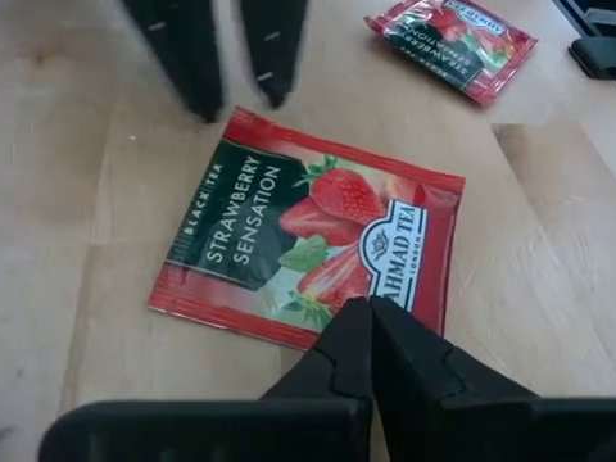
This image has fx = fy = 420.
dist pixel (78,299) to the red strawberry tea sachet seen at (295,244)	5.9 centimeters
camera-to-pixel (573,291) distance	13.5 centimeters
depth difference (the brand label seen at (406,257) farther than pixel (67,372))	3.2 centimeters
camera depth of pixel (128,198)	13.0 centimeters
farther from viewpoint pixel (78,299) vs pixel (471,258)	Pixel (471,258)
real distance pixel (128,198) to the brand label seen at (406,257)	8.8 centimeters
